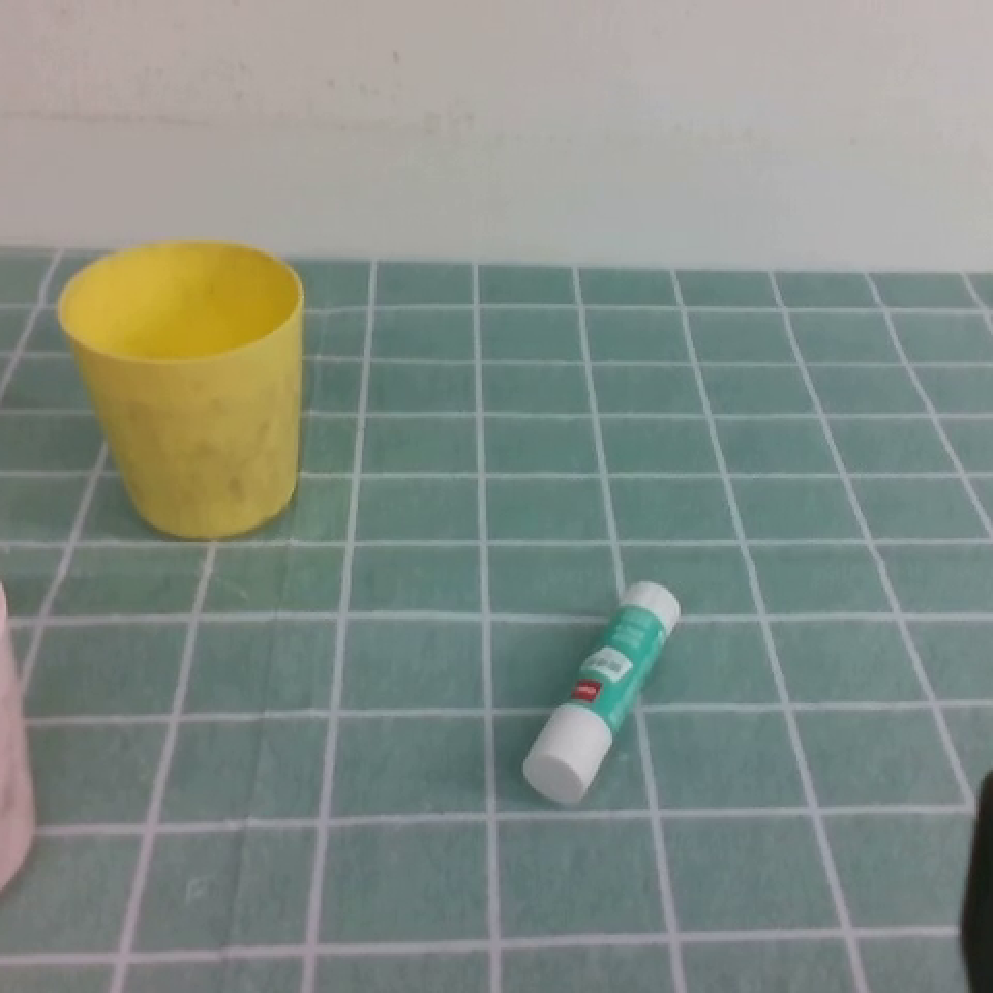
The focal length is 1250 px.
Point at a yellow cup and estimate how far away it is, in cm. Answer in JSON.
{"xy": [187, 385], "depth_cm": 41.5}
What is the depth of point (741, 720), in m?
0.419
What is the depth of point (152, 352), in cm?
47.8
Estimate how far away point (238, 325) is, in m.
0.481
